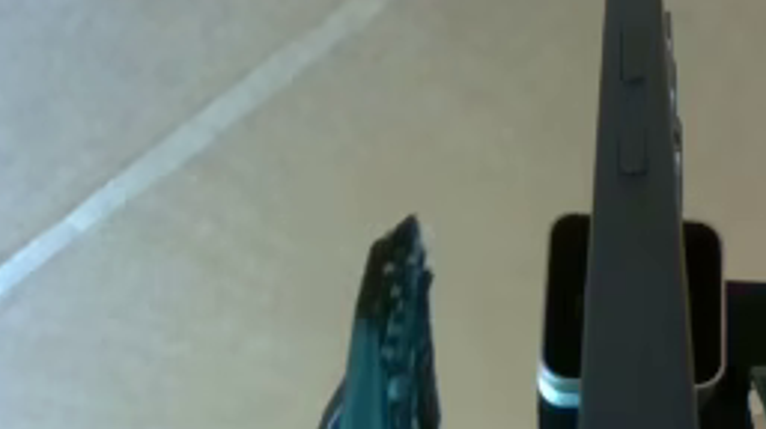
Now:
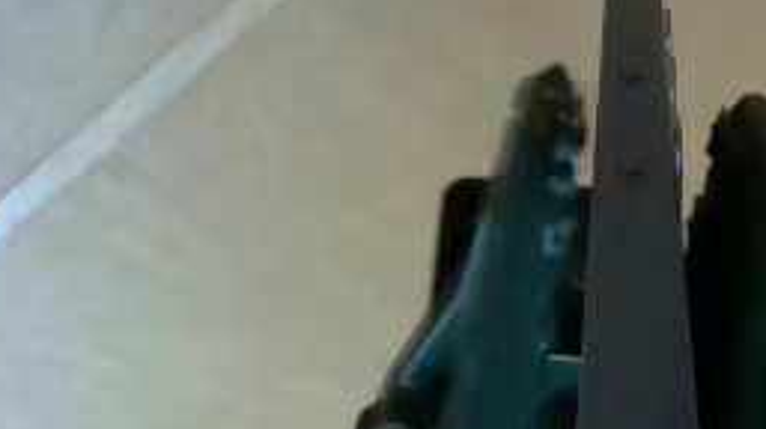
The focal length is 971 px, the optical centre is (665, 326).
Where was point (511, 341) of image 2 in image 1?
moved
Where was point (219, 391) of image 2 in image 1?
[278, 382]
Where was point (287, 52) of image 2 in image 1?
[378, 62]
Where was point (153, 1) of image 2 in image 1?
[260, 9]
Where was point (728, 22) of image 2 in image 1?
out of view
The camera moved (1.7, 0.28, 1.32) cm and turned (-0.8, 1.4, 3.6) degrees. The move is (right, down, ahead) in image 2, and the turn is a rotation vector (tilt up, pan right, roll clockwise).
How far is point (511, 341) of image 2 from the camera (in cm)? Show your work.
In image 1: it moved, so can't triangulate
Estimated depth ≈ 9.9 cm
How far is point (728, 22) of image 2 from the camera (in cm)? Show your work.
In image 1: out of view, so can't triangulate
Estimated depth ≈ 55.7 cm
